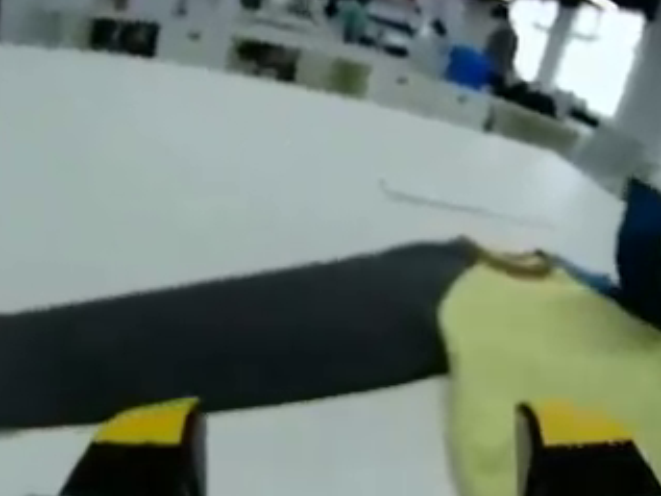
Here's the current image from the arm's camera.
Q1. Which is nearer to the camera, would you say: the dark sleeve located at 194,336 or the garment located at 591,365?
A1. The dark sleeve

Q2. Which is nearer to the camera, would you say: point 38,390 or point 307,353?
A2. Point 38,390

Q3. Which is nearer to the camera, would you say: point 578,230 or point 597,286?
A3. Point 597,286

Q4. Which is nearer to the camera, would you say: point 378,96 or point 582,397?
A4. Point 582,397

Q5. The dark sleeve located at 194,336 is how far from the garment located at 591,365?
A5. 32.0 cm

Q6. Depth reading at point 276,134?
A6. 66.4 cm

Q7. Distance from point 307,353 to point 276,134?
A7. 45.9 cm

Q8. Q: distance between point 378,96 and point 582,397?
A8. 228.1 cm

